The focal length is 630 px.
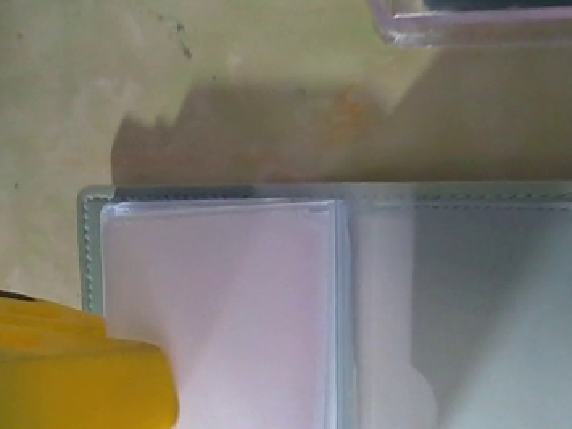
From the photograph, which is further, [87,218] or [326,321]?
[87,218]

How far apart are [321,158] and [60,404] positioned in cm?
9.2

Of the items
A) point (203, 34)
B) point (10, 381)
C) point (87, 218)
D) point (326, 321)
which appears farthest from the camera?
point (87, 218)

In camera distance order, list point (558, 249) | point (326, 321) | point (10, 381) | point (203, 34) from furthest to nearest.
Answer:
1. point (203, 34)
2. point (326, 321)
3. point (558, 249)
4. point (10, 381)

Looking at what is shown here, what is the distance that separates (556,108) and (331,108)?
0.051 meters

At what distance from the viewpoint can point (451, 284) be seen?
0.136 metres

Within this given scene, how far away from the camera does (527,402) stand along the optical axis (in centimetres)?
13.0

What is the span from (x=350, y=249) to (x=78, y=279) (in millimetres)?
98

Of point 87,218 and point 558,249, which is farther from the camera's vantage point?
point 87,218

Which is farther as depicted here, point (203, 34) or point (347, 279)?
point (203, 34)

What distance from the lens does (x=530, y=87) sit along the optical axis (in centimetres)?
13.7

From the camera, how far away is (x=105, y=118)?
7.46 inches

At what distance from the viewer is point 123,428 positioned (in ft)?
0.322

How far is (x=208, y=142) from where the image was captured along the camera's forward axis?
0.173m

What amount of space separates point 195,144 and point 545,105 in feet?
0.290

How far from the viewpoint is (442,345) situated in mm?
137

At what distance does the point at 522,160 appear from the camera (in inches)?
5.41

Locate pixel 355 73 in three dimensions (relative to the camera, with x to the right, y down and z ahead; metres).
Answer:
(0.016, -0.033, 0.154)

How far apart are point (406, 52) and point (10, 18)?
0.133 m

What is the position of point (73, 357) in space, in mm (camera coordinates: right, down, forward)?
(-32, 21, 92)

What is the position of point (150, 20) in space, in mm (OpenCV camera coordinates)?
(-38, -54, 181)

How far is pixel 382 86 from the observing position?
15.1 cm

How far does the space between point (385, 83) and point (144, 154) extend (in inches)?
2.88
